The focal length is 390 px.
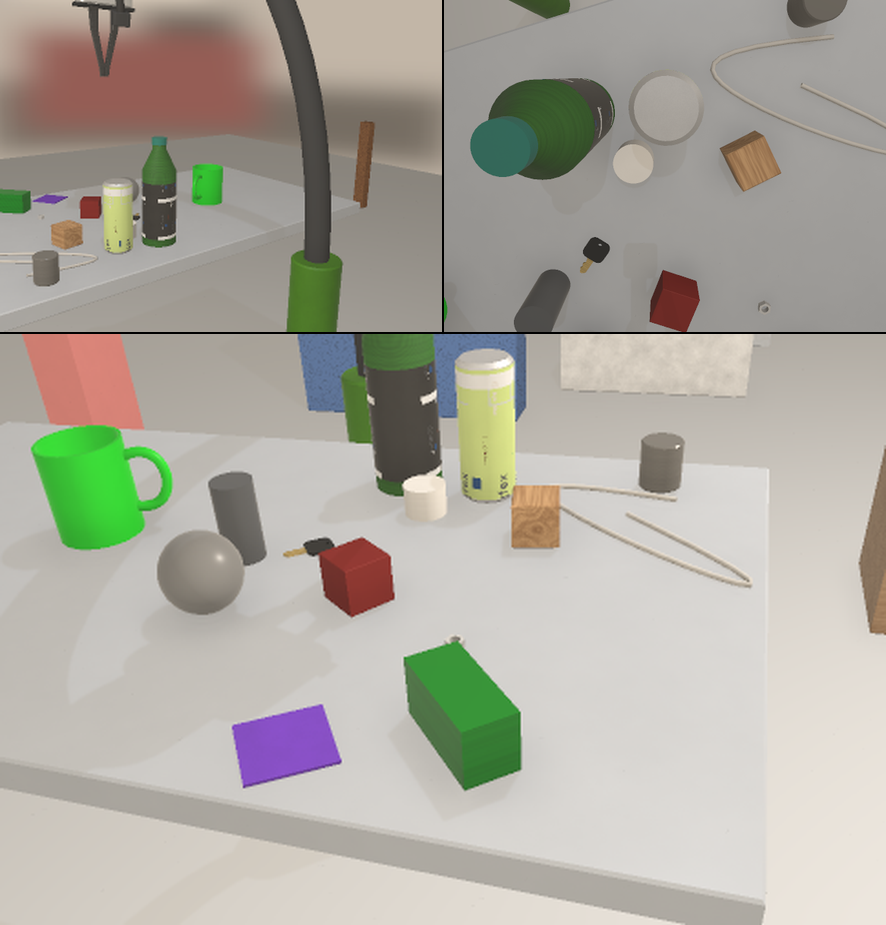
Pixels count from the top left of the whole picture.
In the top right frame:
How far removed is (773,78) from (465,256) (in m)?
0.385

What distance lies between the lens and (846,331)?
464 mm

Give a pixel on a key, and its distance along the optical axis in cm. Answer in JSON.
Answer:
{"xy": [594, 253], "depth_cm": 43.5}

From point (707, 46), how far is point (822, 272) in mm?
285

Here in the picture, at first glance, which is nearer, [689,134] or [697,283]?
[689,134]

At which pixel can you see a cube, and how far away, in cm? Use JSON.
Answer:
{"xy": [750, 160], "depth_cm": 37.4}

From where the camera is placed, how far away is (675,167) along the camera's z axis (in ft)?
1.370

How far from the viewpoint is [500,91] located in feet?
1.307

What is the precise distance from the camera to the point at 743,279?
448 mm

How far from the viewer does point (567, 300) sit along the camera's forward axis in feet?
1.481

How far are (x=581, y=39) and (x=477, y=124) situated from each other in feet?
0.456

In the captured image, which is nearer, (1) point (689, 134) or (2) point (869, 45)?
(1) point (689, 134)

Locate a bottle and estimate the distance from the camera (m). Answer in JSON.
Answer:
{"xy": [545, 127], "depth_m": 0.225}

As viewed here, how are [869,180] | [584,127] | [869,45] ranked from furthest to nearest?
[869,180] > [869,45] > [584,127]

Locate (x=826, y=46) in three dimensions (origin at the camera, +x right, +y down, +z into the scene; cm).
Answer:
(16.2, -12.0, 39.1)

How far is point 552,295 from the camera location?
39.8cm

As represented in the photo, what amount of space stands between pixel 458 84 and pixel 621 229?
0.731 ft

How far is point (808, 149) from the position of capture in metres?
0.414

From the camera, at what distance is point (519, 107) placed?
0.740ft

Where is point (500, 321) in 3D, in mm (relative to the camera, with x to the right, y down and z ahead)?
(-190, 180, 457)

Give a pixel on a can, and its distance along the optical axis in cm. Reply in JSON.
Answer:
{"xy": [666, 107], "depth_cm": 27.0}

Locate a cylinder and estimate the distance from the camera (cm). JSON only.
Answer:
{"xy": [634, 161], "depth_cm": 38.6}
